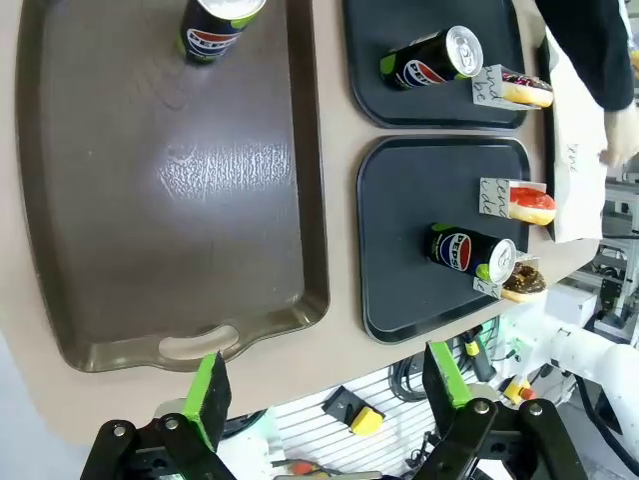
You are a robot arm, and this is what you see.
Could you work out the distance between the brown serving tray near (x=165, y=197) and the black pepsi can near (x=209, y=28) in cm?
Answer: 16.3
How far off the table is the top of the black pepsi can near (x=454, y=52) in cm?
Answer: 11.8
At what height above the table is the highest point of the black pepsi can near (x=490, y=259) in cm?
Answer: 11.7
